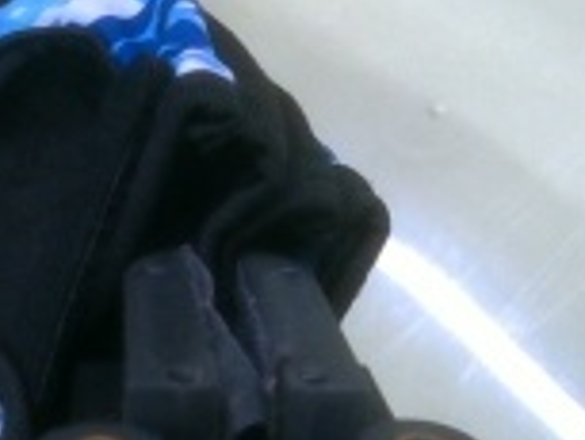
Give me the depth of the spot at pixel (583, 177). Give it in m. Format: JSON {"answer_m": 0.200}
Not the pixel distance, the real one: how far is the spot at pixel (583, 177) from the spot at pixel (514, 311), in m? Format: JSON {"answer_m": 0.035}
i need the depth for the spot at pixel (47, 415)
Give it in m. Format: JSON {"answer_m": 0.091}
